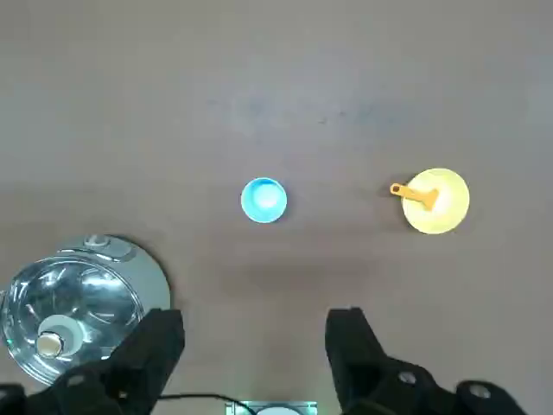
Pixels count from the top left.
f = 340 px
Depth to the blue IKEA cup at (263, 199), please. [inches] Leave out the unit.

25.1

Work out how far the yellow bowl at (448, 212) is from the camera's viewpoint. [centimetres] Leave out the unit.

62.5

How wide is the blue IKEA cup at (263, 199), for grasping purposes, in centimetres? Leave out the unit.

8.1

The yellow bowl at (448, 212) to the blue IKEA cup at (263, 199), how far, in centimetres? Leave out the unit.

34.7

